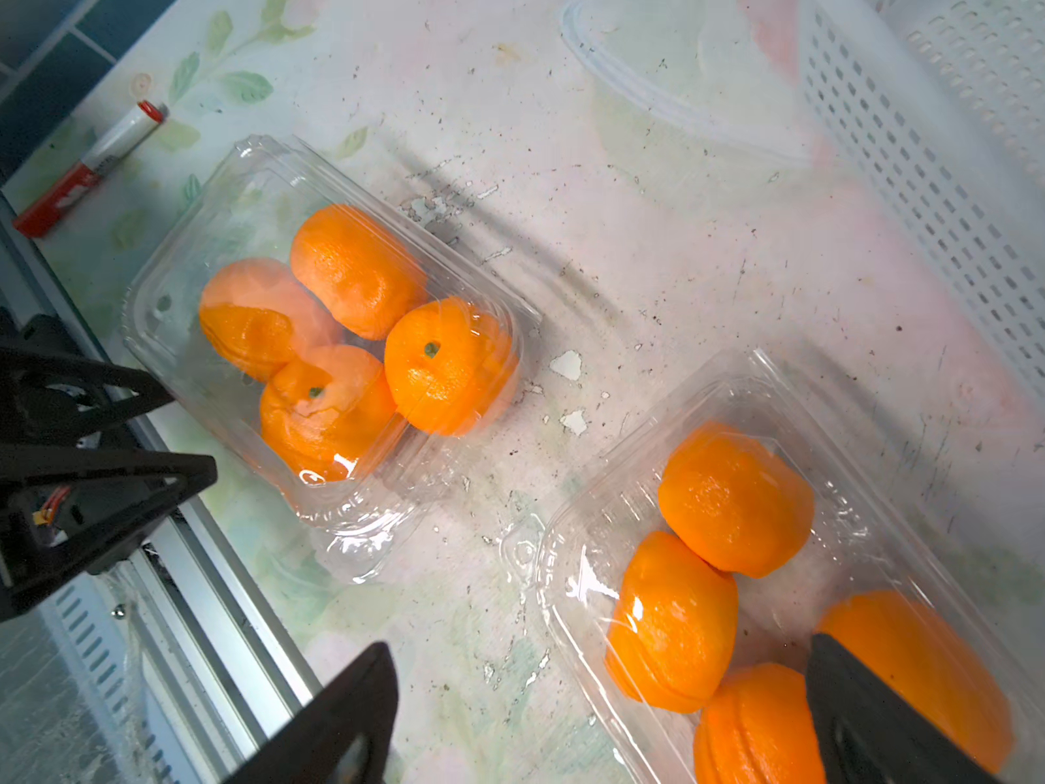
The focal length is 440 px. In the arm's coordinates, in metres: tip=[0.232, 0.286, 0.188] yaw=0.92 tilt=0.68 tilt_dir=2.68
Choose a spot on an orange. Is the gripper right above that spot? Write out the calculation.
Orange: pixel (737, 502)
Spot straight below the gripper: (626, 570)
Gap right in the image ~ 0.050 m
Gap up in the image ~ 0.030 m
Image right, in the arm's axes = (cos(yaw), sin(yaw)) = (cos(0.92), sin(0.92)) = (0.606, 0.796)
Image up, in the arm's axes = (-sin(yaw), cos(yaw)) = (-0.796, 0.606)
Move = gap right * image right + gap up * image up = 0.050 * (0.606, 0.796) + 0.030 * (-0.796, 0.606) = (0.006, 0.058) m
New position = tip + move = (0.232, 0.286) + (0.006, 0.058) = (0.238, 0.344) m
Distance to move = sqrt(0.006**2 + 0.058**2) = 0.058 m
Lined up (within 0.02 m)? 0.058 >= 0.02, so no
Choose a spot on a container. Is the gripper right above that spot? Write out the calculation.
Container: pixel (271, 186)
Spot straight below the gripper: (626, 570)
Gap right in the image ~ -0.286 m
Gap up in the image ~ 0.256 m
Image right, in the arm's axes = (cos(yaw), sin(yaw)) = (cos(0.92), sin(0.92)) = (0.606, 0.796)
Image up, in the arm's axes = (-sin(yaw), cos(yaw)) = (-0.796, 0.606)
Move = gap right * image right + gap up * image up = -0.286 * (0.606, 0.796) + 0.256 * (-0.796, 0.606) = (-0.377, -0.073) m
New position = tip + move = (0.232, 0.286) + (-0.377, -0.073) = (-0.145, 0.213) m
Distance to move = sqrt((-0.377)**2 + (-0.073)**2) = 0.384 m
Lined up (within 0.02 m)? 0.384 >= 0.02, so no
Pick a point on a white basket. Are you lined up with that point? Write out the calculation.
White basket: pixel (1020, 118)
Spot straight below the gripper: (626, 570)
Gap right in the image ~ 0.241 m
Gap up in the image ~ 0.249 m
Image right, in the arm's axes = (cos(yaw), sin(yaw)) = (cos(0.92), sin(0.92)) = (0.606, 0.796)
Image up, in the arm's axes = (-sin(yaw), cos(yaw)) = (-0.796, 0.606)
Move = gap right * image right + gap up * image up = 0.241 * (0.606, 0.796) + 0.249 * (-0.796, 0.606) = (-0.052, 0.343) m
New position = tip + move = (0.232, 0.286) + (-0.052, 0.343) = (0.180, 0.629) m
Distance to move = sqrt((-0.052)**2 + 0.343**2) = 0.347 m
Lined up (within 0.02 m)? 0.347 >= 0.02, so no
